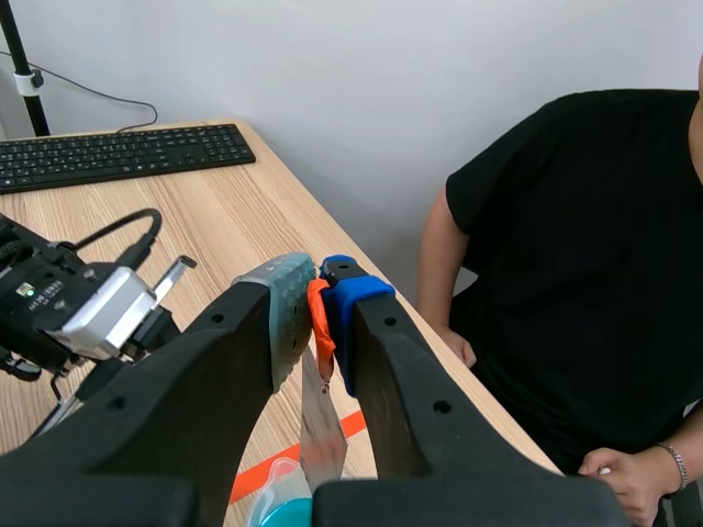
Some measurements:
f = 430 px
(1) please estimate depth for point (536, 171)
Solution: about 62.6cm
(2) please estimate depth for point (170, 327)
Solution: about 29.3cm
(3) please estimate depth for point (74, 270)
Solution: about 29.6cm
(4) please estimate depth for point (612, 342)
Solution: about 59.2cm
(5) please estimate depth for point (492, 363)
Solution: about 70.2cm
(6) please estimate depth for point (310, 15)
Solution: about 73.2cm
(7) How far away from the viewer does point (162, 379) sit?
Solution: about 6.7cm
